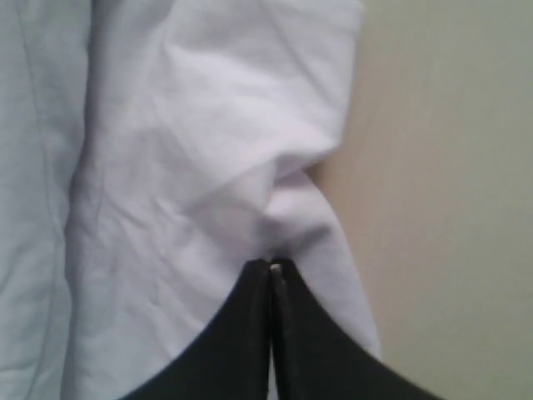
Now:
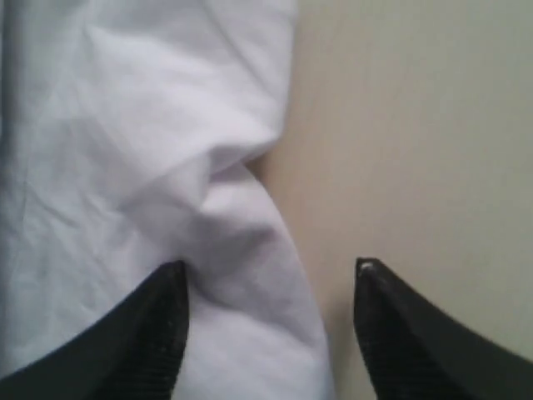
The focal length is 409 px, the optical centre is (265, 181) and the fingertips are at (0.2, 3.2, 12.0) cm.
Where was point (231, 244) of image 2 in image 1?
[290, 244]
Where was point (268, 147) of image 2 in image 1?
[328, 154]
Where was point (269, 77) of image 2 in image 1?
[331, 89]
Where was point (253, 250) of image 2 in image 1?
[309, 251]
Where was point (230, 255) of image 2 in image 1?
[287, 256]
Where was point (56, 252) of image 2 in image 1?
[126, 251]
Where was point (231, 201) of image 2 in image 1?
[292, 204]
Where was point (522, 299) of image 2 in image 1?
out of view
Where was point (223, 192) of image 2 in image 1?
[285, 196]
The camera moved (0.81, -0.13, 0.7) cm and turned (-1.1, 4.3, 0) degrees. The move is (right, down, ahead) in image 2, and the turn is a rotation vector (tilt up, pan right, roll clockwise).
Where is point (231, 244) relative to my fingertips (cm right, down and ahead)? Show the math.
Same point in image 1: (290, 244)
Lens distortion: small
With the camera's turn undone = (290, 244) rotated by (1.1, -4.3, 0) degrees = (259, 236)
Parallax in x = 259 - 231 = 28 px
Pixels from centre = 259 - 265 = -6 px
Depth = (focal length * move right - pixels from centre * move ahead) / parallax = (409 * 0.81 - (-6) * 0.7) / 28 = (331.29 - (-4.2)) / 28 = 335.49 / 28 = 12.0 cm
Right of the camera = (x - centre x) * depth / focal length = (231 - 265) * 12.0 / 409 = -1.0 cm
Down from the camera = (y - centre y) * depth / focal length = (244 - 181) * 12.0 / 409 = 1.8 cm
Offset = (right, down, depth) - fingertips = (-1.0, 1.8, 12.0) - (0.2, 3.2, 12.0) = (-1.2, -1.4, 0.0) cm
Between the fingers? maybe
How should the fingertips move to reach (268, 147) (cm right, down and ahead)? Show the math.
Same point in image 1: (328, 154)
Lens distortion: small
With the camera's turn undone = (328, 154) rotated by (1.1, -4.3, 0) degrees = (297, 146)
Parallax in x = 297 - 268 = 29 px
Pixels from centre = 297 - 265 = 32 px
Depth = (focal length * move right - pixels from centre * move ahead) / parallax = (409 * 0.81 - 32 * 0.7) / 29 = (331.29 - 22.4) / 29 = 308.89 / 29 = 10.7 cm
Right of the camera = (x - centre x) * depth / focal length = (268 - 265) * 10.7 / 409 = 0.1 cm
Down from the camera = (y - centre y) * depth / focal length = (147 - 181) * 10.7 / 409 = -0.9 cm
Offset = (right, down, depth) - fingertips = (0.1, -0.9, 10.7) - (0.2, 3.2, 12.0) = (-0.1, -4.1, -1.3) cm
Between the fingers? no
